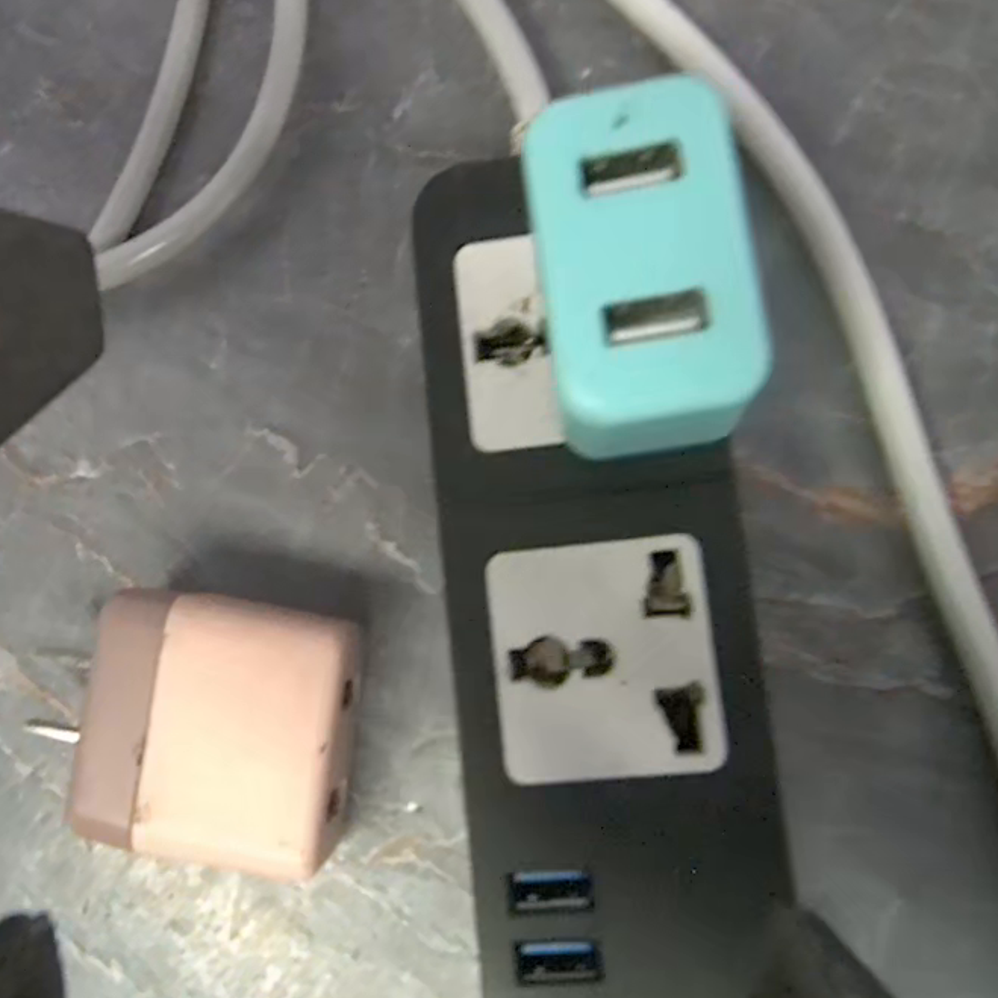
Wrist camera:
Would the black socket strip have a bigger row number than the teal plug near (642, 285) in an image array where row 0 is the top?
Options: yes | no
yes
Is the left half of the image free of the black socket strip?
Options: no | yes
yes
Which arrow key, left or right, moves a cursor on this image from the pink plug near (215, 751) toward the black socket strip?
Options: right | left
right
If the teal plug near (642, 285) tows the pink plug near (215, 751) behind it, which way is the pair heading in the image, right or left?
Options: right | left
right
